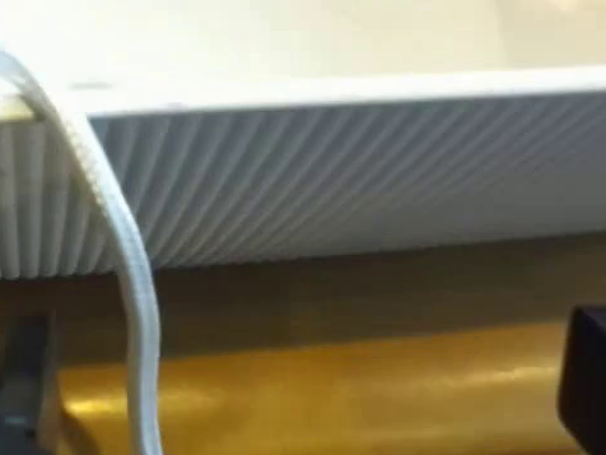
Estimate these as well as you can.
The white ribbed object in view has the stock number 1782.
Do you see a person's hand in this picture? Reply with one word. No
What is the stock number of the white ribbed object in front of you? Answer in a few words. 1782
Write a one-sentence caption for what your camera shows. A pale cord hangs in front of a white ribbed surface above a shiny golden-brown surface.
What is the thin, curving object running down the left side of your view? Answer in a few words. A white cord
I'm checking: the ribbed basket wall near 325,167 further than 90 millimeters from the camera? yes
